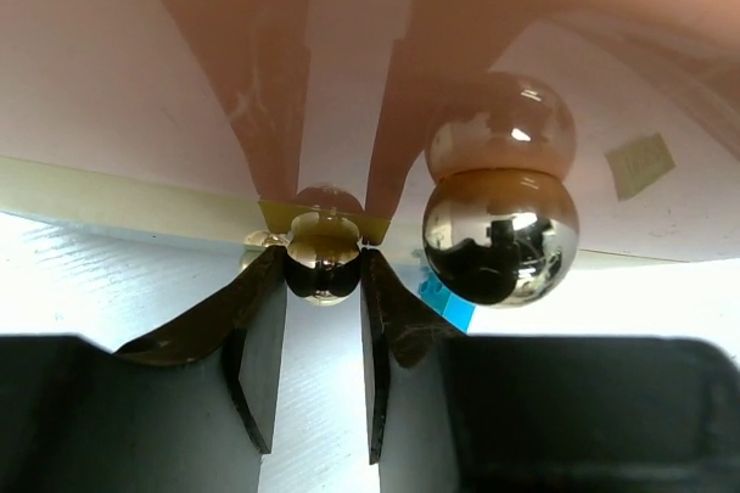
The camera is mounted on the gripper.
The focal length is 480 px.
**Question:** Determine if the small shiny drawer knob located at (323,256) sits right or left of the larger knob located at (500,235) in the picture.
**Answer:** left

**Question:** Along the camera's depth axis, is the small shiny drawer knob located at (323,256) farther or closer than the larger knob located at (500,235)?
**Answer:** farther

